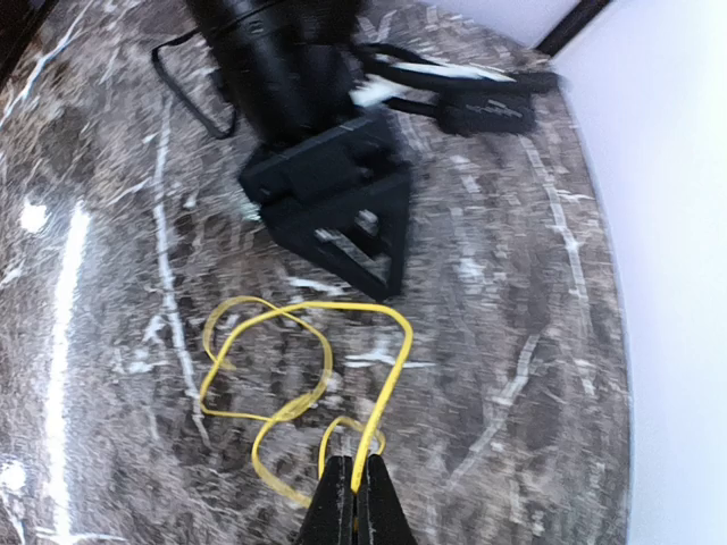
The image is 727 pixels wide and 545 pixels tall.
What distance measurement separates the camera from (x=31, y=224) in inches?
8.80

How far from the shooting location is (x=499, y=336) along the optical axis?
32.9 cm

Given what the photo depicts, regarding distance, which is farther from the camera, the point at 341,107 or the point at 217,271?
the point at 217,271

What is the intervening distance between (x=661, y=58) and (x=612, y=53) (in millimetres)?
94

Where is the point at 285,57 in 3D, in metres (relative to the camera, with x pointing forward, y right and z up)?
(0.140, -0.027, 0.088)

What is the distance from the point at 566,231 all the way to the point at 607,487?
0.994ft

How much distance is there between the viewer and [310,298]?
283mm

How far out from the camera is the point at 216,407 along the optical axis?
24.0 centimetres

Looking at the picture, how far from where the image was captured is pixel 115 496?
7.75 inches

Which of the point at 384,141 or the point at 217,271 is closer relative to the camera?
the point at 384,141

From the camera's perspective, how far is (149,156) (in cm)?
27.0

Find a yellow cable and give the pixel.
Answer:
[406,343]

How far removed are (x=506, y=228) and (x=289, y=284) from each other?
0.736 ft

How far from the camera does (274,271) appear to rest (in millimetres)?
280

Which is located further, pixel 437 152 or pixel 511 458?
pixel 437 152

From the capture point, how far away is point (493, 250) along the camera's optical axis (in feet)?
1.16

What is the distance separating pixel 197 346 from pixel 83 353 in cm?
8.3

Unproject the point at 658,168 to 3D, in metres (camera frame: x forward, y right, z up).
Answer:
(0.386, 0.397, 0.136)
